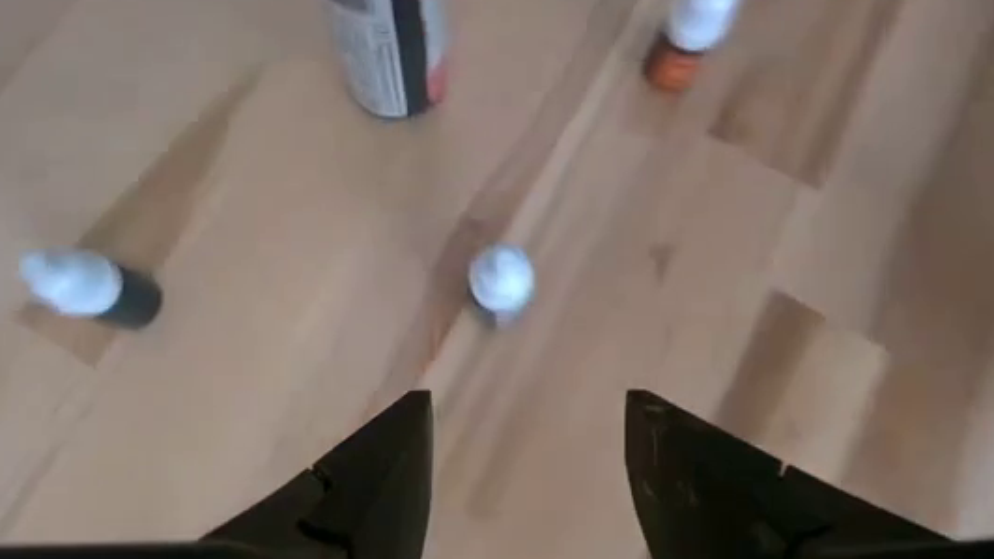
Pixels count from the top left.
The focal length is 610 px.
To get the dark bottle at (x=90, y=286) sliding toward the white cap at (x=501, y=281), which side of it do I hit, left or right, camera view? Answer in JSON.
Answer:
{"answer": "left"}
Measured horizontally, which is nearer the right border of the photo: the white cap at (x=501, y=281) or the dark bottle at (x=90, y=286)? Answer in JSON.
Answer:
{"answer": "the white cap"}
